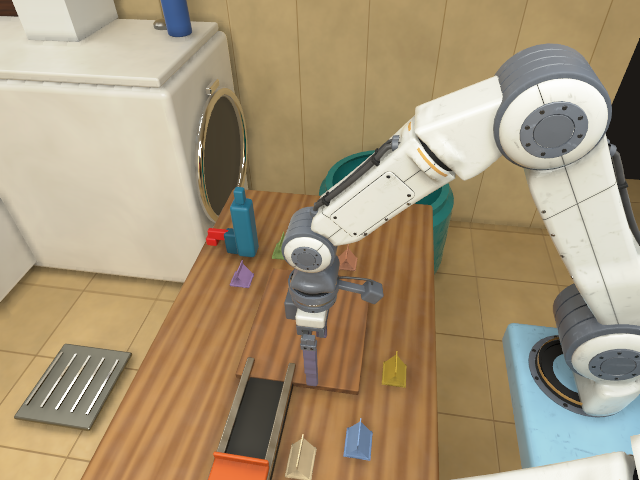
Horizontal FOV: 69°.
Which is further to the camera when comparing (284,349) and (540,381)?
(284,349)

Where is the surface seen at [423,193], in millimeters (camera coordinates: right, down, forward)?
(107, -48, 483)

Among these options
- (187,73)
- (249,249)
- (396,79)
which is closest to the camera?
(249,249)

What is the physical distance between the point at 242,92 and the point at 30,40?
865mm

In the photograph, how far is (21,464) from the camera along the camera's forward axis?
5.163 feet

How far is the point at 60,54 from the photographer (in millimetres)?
1717

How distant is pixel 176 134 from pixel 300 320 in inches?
48.33

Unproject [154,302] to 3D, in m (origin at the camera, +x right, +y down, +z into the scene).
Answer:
(-0.746, 0.282, 2.107)

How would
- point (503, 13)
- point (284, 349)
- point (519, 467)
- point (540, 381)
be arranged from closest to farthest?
point (540, 381), point (284, 349), point (519, 467), point (503, 13)

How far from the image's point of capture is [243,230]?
1.193 metres

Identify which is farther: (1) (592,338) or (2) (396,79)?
(2) (396,79)

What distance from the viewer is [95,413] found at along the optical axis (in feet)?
5.505

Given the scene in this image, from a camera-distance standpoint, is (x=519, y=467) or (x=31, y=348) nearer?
(x=519, y=467)

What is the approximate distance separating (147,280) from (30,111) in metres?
0.873

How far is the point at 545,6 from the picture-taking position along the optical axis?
1783 mm

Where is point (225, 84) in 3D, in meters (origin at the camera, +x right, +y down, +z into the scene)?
(-0.416, -0.684, 2.055)

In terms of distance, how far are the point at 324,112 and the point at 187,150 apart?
757 mm

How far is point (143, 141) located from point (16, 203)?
76.6 centimetres

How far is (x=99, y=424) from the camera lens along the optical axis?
1676 millimetres

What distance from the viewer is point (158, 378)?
0.992m

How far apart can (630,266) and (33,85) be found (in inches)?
71.71

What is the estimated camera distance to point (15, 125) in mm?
1729

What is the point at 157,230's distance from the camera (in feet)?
6.464
